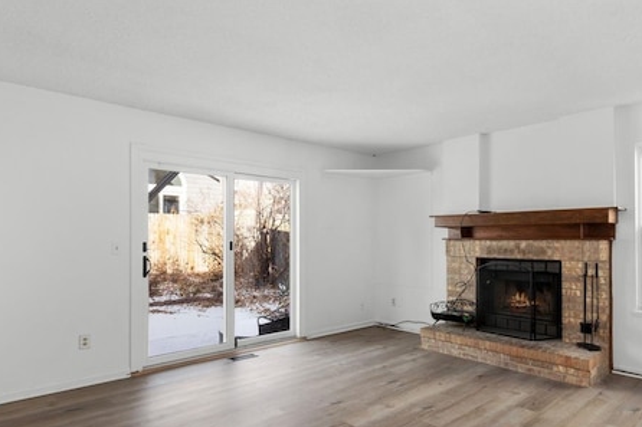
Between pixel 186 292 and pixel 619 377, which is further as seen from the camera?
pixel 186 292

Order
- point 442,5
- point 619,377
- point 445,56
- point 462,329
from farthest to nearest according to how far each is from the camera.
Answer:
1. point 462,329
2. point 619,377
3. point 445,56
4. point 442,5

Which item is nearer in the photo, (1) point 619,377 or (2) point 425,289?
(1) point 619,377

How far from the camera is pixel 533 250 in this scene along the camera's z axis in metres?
4.34

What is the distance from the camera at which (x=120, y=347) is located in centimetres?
413

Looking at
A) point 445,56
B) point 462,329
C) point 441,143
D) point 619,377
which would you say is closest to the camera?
point 445,56

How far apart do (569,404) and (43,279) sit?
4.22 meters

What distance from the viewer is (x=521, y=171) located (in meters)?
4.62

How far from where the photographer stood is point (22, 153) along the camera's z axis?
3777 millimetres

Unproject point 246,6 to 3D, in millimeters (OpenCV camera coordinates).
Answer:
(-366, -1062, 2383)

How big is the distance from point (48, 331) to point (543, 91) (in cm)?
447

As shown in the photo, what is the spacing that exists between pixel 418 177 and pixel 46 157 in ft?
13.0

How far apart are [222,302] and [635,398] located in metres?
3.96

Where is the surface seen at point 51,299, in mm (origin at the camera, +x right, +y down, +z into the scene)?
(-2160, 709, 3827)

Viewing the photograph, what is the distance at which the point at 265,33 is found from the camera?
2.69 meters

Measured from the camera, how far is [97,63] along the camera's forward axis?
3280 millimetres

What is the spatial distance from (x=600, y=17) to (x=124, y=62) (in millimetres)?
2988

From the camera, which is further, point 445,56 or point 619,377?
point 619,377

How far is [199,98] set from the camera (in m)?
3.96

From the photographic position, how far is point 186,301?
15.4 ft

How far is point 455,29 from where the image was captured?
2.51 m

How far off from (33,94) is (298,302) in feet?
10.8

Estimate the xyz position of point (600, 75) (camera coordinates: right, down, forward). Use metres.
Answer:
(2.07, -1.02, 3.09)
